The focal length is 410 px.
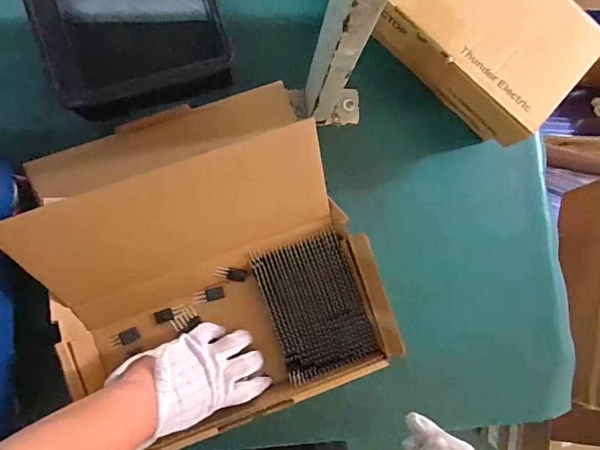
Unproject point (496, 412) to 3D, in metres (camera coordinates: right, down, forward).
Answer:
(0.266, 0.255, 0.561)

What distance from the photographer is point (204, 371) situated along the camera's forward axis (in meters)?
0.437

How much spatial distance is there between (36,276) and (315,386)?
32.9 cm

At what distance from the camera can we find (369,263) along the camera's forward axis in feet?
1.571

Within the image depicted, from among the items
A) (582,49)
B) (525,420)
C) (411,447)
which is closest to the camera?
(411,447)

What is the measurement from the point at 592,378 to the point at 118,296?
856mm

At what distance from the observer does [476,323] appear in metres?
0.602

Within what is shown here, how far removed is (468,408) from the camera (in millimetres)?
577

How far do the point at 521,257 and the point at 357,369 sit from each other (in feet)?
0.943

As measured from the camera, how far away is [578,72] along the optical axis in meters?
0.478

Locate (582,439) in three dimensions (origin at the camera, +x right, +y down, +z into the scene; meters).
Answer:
(0.870, 0.660, 1.272)

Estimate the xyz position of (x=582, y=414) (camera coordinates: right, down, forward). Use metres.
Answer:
(0.872, 0.585, 1.275)

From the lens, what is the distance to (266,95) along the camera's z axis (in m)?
0.503

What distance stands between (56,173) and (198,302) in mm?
228

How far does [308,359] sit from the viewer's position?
49.9cm

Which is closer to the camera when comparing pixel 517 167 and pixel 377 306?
pixel 377 306

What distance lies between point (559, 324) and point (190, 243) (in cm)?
49.9

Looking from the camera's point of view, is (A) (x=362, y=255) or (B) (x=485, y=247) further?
(B) (x=485, y=247)

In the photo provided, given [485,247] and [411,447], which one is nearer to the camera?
[411,447]

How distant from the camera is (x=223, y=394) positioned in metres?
0.443

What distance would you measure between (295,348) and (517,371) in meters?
0.311

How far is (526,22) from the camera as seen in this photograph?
470 mm

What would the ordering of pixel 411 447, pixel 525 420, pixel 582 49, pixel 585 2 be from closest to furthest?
pixel 411 447 < pixel 582 49 < pixel 525 420 < pixel 585 2
